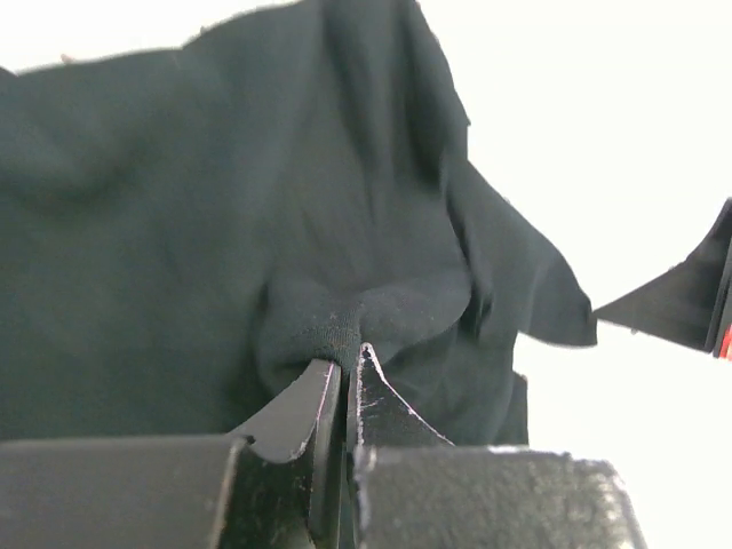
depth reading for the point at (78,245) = 19.7 centimeters.
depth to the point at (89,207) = 19.9 centimeters.
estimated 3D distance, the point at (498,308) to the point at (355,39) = 19.2 centimeters.
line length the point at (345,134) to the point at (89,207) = 14.2 centimeters.
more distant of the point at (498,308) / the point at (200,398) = The point at (498,308).
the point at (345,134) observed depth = 26.7 centimeters.
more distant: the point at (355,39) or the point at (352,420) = The point at (355,39).
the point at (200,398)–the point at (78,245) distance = 8.8 centimeters.
